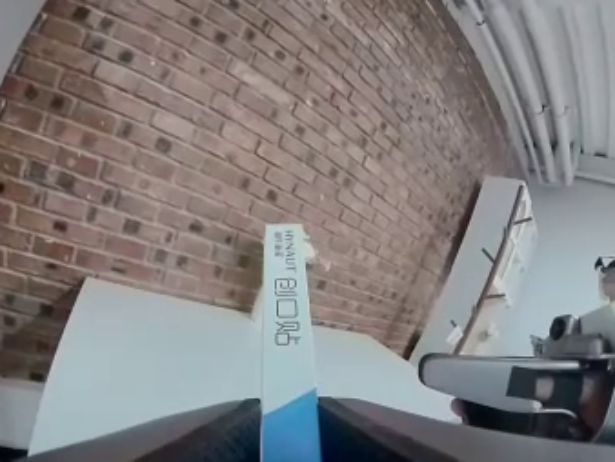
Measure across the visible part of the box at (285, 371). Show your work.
Real size ~ 2.1 cm
Opposite edges: (261, 371), (315, 371)
Apparent size = 315 - 261 = 54 px
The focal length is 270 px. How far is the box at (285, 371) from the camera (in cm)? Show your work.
Distance = focal length * real size / apparent size = 270 * 2.1 / 54 = 10.5 cm
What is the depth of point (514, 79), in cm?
128.3
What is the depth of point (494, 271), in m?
1.16
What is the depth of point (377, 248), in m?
1.23
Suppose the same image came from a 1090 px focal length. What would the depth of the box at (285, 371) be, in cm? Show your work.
Distance = focal length * real size / apparent size = 1090 * 2.1 / 54 = 42.4 cm
